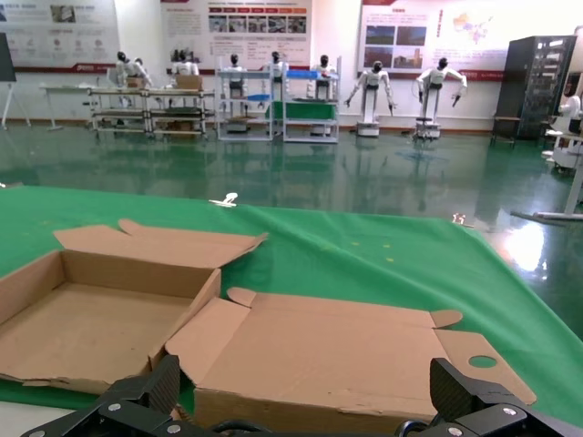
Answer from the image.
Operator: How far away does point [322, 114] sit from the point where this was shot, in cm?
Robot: I'd say 542.3 cm.
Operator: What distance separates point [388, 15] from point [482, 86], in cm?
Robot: roughly 193.5 cm
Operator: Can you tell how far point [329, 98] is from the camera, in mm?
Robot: It's roughly 5421 mm from the lens.
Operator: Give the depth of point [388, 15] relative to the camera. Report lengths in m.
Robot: 5.564 m or so.
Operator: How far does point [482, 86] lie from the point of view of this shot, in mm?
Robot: 5841 mm from the camera.
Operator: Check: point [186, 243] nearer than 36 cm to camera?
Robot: No.
